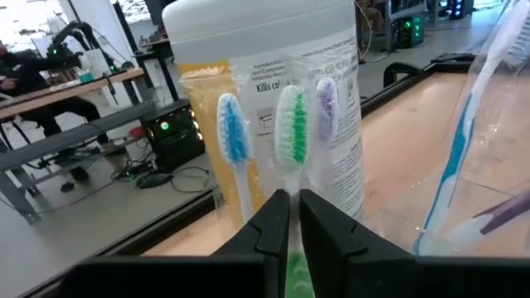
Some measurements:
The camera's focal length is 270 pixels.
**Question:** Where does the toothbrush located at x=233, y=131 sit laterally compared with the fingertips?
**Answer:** For the toothbrush located at x=233, y=131: 2.5cm to the left.

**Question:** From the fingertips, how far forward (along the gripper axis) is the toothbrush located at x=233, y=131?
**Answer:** I'd say 1.7cm.

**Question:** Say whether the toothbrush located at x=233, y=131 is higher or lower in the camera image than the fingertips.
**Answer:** In the camera image, the toothbrush located at x=233, y=131 appears higher than the fingertips.

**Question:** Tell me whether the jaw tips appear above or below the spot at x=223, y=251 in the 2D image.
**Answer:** In the 2D image, the jaw tips are above the spot at x=223, y=251.

